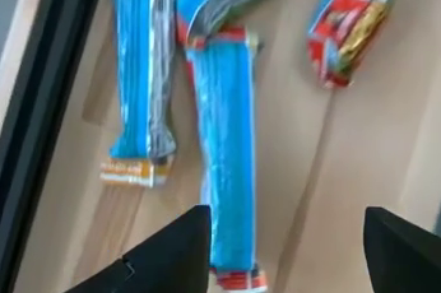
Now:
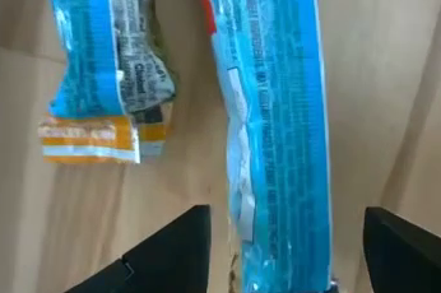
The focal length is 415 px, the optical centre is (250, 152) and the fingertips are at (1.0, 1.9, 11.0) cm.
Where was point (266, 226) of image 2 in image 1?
[217, 221]
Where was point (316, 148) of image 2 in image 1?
[248, 181]
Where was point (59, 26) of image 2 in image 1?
[121, 111]
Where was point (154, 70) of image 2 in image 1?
[166, 137]
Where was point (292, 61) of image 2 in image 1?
[235, 136]
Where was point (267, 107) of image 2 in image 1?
[221, 158]
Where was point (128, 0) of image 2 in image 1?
[156, 102]
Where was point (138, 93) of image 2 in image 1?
[156, 148]
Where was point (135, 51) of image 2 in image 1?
[157, 126]
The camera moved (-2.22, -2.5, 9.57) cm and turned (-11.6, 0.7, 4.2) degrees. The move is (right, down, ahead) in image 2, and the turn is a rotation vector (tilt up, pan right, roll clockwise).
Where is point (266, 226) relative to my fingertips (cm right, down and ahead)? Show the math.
Match in image 1: (217, 221)
Lens distortion: small
Without the rotation = (217, 221) rotated by (11.6, -0.7, -4.2) degrees = (214, 139)
Parallax in y = 139 - 226 = -87 px
Pixels from centre = 139 - 152 = -13 px
Depth = (focal length * move down - pixels from centre * move ahead) / parallax = (415 * (-2.5) - (-13) * 9.57) / (-87) = (-1037.5 - (-124.41)) / (-87) = -913.09 / (-87) = 10.5 cm
Right of the camera = (x - centre x) * depth / focal length = (266 - 250) * 10.5 / 415 = 0.4 cm
Down from the camera = (y - centre y) * depth / focal length = (226 - 152) * 10.5 / 415 = 1.9 cm
From the fingertips = (right, down, depth) - fingertips = (0.4, 1.9, 10.5) - (1.0, 1.9, 11.0) = (-0.6, 0.0, -0.5) cm
Between the fingers? yes
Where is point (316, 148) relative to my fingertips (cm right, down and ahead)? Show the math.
Match in image 1: (248, 181)
Lens distortion: small
Without the rotation = (248, 181) rotated by (11.6, -0.7, -4.2) degrees = (242, 97)
Parallax in x = 242 - 316 = -74 px
Pixels from centre = 242 - 250 = -8 px
Depth = (focal length * move right - pixels from centre * move ahead) / parallax = (415 * (-2.22) - (-8) * 9.57) / (-74) = (-921.3 - (-76.56)) / (-74) = -844.74 / (-74) = 11.4 cm
Right of the camera = (x - centre x) * depth / focal length = (316 - 250) * 11.4 / 415 = 1.8 cm
Down from the camera = (y - centre y) * depth / focal length = (148 - 152) * 11.4 / 415 = -0.1 cm
From the fingertips = (right, down, depth) - fingertips = (1.8, -0.1, 11.4) - (1.0, 1.9, 11.0) = (0.8, -2.0, 0.4) cm
Between the fingers? maybe
